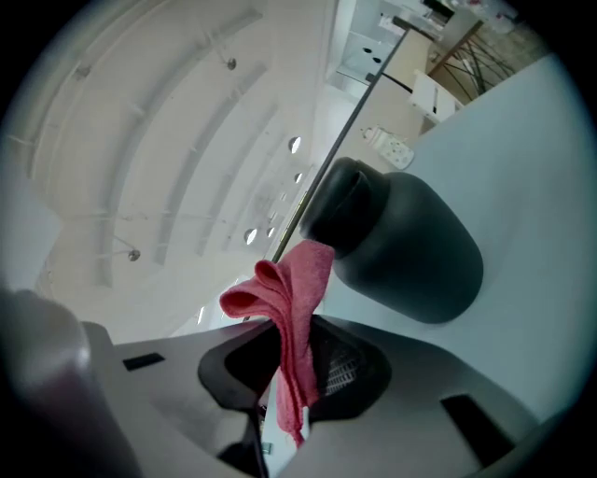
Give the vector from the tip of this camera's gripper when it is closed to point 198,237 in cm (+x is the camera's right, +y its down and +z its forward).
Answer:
(-285.7, -24.6, 344.9)

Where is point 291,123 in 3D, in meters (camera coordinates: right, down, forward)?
(-0.226, -4.190, 4.017)

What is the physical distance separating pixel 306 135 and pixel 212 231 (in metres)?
4.68

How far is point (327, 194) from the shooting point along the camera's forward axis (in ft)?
0.33

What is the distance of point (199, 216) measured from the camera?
10.676ft

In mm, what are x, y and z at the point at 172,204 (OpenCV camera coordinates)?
(-2672, -837, 2347)

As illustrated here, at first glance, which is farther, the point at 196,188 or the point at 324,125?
the point at 324,125

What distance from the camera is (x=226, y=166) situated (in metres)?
3.30

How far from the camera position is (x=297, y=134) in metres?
4.54

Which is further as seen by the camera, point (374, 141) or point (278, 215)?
point (278, 215)

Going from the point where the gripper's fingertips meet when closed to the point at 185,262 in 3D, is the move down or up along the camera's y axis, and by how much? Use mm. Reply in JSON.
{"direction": "down", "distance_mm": 461}

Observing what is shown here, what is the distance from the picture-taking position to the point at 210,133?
7.423 feet

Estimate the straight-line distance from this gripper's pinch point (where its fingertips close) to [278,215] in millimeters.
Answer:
6397

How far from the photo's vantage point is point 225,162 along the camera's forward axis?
3.19 metres

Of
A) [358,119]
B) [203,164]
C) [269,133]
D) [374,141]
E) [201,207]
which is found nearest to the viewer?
[374,141]

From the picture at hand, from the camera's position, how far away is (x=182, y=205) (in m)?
2.58

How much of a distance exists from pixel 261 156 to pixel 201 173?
7.511 ft

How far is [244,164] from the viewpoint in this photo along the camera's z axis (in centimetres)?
374.2

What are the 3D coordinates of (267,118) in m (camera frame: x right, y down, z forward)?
(-0.946, -3.885, 3.433)

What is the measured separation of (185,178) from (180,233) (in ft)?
4.36

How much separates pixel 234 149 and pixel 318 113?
2.63 meters

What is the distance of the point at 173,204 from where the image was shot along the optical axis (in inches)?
93.33

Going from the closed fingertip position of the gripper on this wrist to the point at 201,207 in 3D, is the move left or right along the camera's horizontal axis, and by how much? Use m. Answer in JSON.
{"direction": "left", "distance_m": 2.510}

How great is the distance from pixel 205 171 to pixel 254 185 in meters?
2.12

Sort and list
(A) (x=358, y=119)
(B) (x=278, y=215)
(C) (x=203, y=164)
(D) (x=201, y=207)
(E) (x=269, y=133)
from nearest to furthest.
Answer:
(A) (x=358, y=119) → (C) (x=203, y=164) → (D) (x=201, y=207) → (E) (x=269, y=133) → (B) (x=278, y=215)

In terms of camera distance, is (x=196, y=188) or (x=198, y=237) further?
(x=198, y=237)

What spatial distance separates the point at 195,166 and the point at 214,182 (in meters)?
0.83
